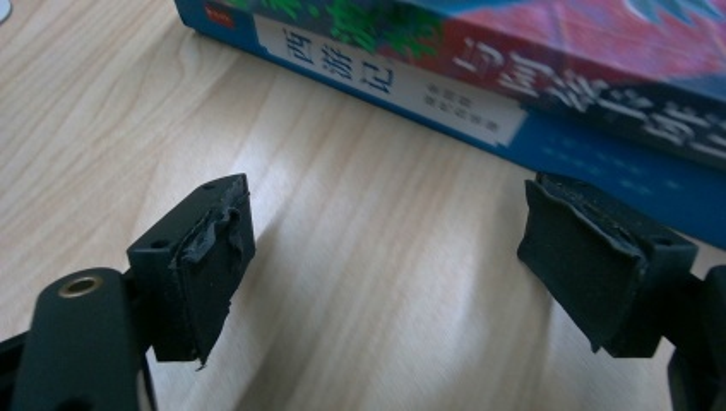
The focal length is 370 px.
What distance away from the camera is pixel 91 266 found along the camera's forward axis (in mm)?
100

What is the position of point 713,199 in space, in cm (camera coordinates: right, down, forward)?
(8.3, -0.1, 8.8)

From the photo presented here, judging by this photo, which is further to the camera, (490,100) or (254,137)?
(254,137)

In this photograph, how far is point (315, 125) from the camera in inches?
4.68

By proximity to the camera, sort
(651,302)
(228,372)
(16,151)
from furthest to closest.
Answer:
(16,151)
(228,372)
(651,302)

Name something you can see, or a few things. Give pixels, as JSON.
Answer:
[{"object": "book", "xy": [480, 95]}]

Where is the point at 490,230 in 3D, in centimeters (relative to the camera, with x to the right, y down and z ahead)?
(3.6, 0.7, 10.4)

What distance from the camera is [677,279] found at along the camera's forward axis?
6.0 cm

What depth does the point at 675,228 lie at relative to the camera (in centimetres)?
10.1

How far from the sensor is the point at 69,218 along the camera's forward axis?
10.6cm

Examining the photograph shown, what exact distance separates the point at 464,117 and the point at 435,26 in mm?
34

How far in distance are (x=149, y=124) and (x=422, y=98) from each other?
0.287 ft

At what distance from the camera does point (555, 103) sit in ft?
0.258

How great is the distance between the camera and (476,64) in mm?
79

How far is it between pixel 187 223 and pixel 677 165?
0.106 meters

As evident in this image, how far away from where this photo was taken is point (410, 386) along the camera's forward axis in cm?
8.7

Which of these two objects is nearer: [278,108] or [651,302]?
[651,302]

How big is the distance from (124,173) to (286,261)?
2.31 inches
